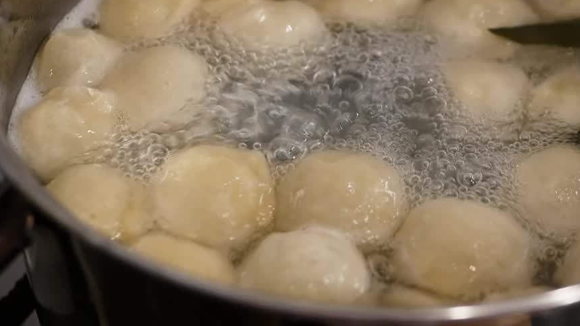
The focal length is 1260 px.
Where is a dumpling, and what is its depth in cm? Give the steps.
Location: (461, 249)
Opposite edges: (391, 243), (530, 255)
Size in pixels = √((530 - 391)² + (255 - 243)²) = 140 px
True size ≈ 4.1 cm
Distance from the camera = focal length · true size / size in pixels = 1260 · 4.1 / 140 = 36.9 cm
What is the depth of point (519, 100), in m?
0.425
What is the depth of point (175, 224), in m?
0.380
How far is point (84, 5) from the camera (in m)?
0.451
